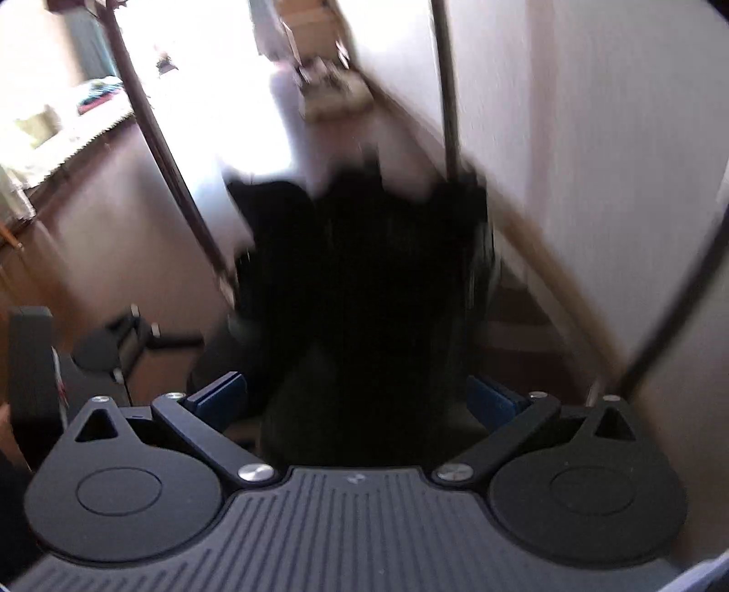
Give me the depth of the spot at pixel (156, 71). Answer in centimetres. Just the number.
279.0
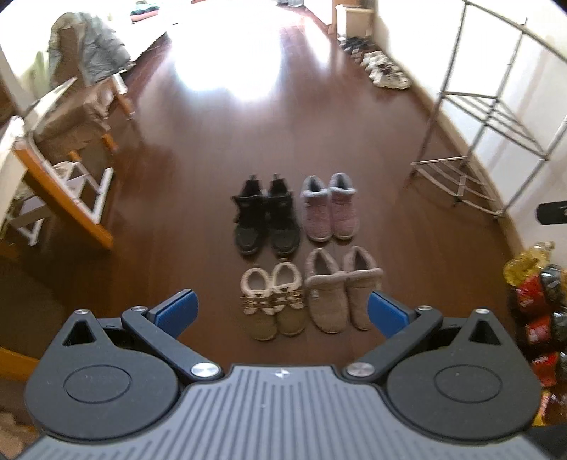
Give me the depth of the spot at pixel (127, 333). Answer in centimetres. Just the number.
7.9
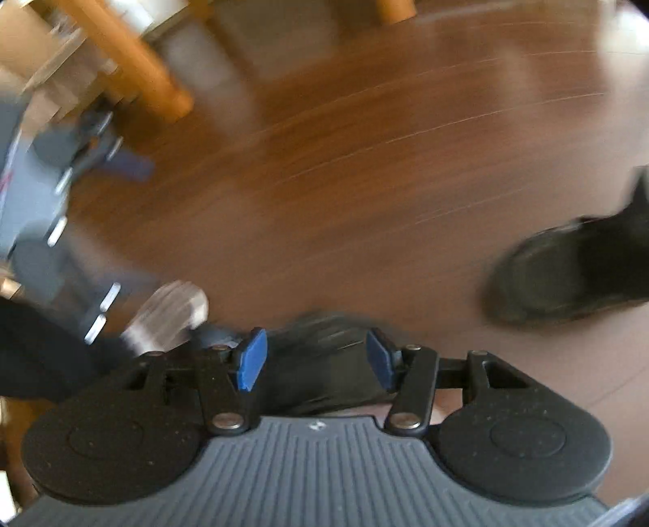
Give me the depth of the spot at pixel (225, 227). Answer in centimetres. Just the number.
61.6
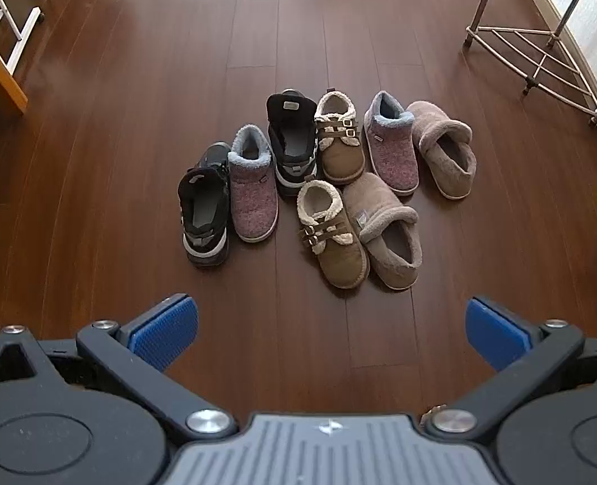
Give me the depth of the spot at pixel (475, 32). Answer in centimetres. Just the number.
108.7
